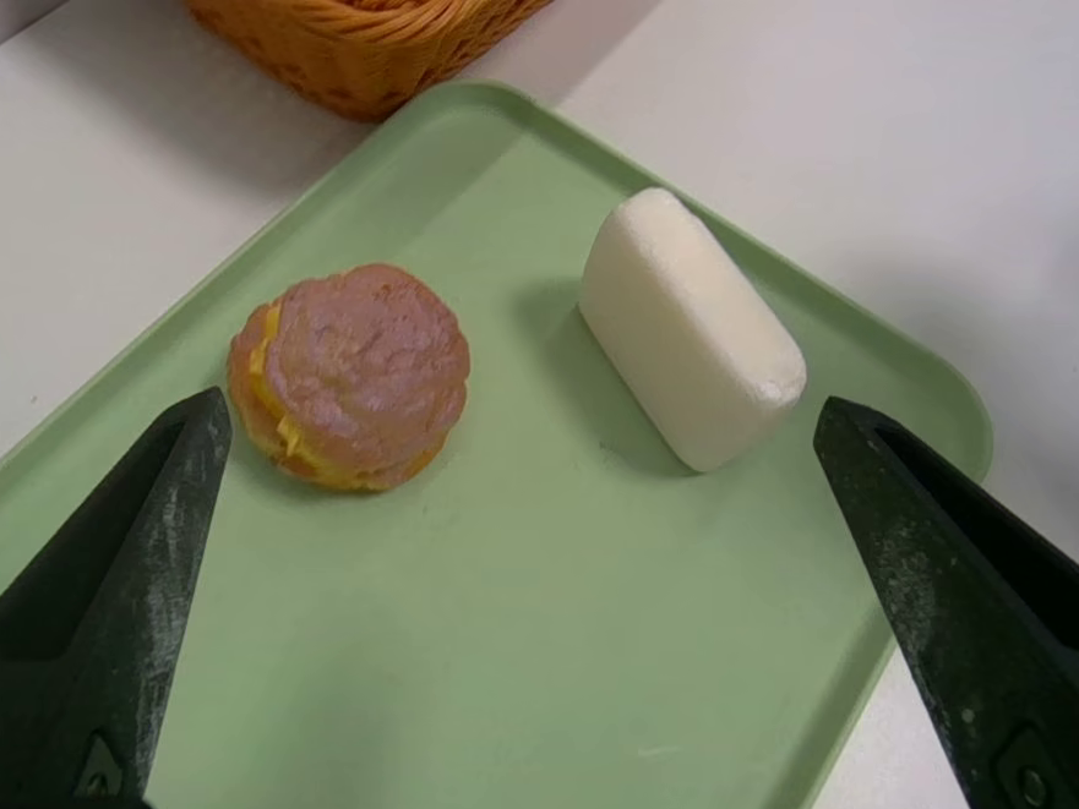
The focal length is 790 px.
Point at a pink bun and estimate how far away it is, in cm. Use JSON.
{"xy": [349, 373], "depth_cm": 22.9}
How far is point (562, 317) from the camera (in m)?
0.310
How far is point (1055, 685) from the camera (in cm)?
7.2
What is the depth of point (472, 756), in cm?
24.4
